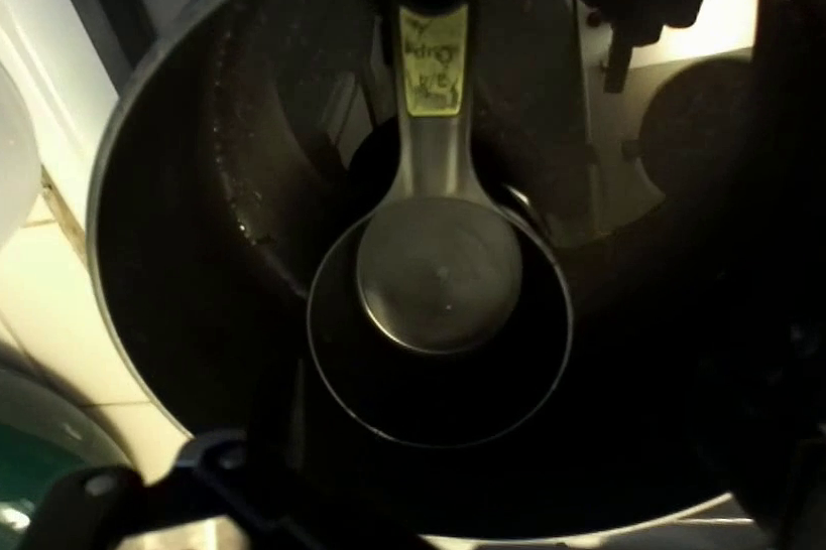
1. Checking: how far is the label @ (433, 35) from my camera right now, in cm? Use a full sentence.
The label @ (433, 35) is at a depth of 17.7 cm.
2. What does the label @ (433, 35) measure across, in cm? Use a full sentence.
The width of the label @ (433, 35) is 1.5 cm.
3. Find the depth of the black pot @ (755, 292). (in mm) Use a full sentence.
The depth of the black pot @ (755, 292) is 221 mm.
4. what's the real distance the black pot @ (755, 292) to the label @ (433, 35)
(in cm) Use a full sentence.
In the real scene, the black pot @ (755, 292) and the label @ (433, 35) are separated by 12.6 cm, point to point.
